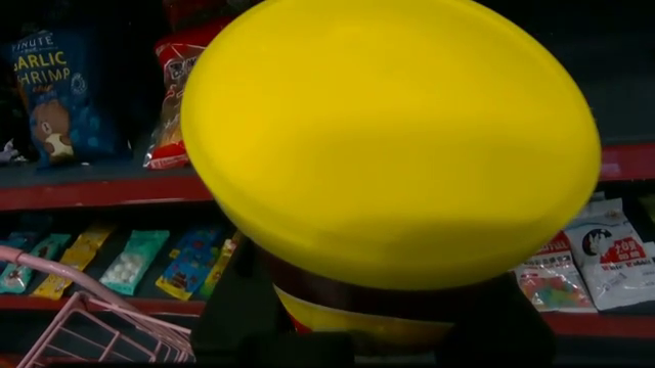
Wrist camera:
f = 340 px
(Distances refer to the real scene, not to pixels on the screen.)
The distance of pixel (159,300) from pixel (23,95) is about 21.4 inches.
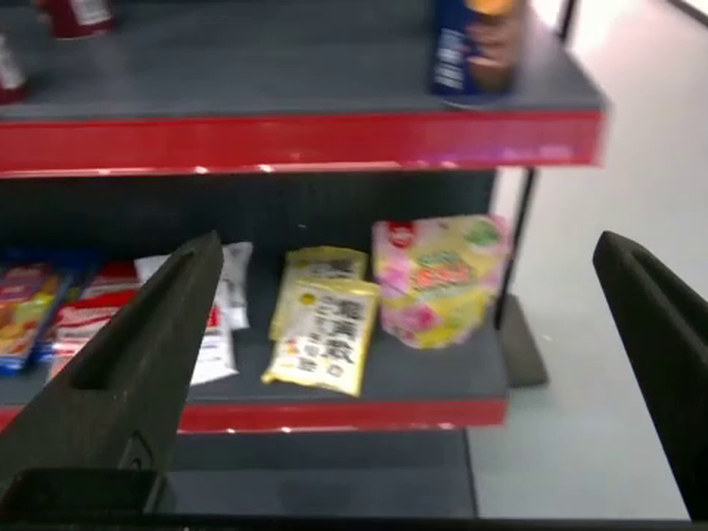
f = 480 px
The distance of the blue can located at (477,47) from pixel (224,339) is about 20.8 inches.
